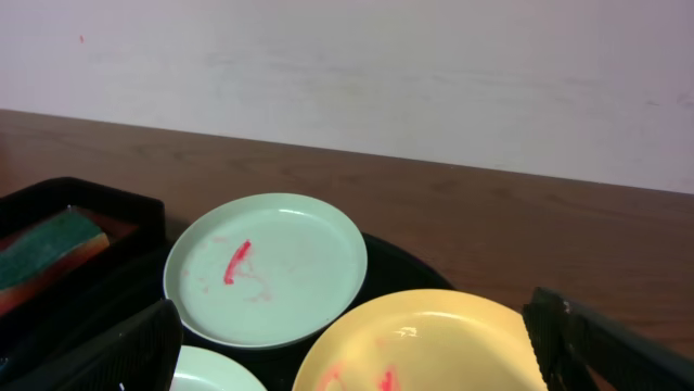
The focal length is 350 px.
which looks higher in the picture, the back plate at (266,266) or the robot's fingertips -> The back plate at (266,266)
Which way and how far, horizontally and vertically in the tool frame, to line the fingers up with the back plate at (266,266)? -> 7.8 cm left / 13.7 cm down
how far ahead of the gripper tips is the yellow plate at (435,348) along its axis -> Approx. 13.1 cm
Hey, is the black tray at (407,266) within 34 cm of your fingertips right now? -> Yes
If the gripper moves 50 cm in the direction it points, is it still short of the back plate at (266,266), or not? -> No
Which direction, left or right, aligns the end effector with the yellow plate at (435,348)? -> Right
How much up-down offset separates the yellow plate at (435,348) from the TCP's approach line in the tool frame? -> 15.5 cm down
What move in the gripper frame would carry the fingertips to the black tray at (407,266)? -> 6.0 cm right / 13.5 cm down / 21.1 cm forward
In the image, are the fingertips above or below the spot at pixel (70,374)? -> Above
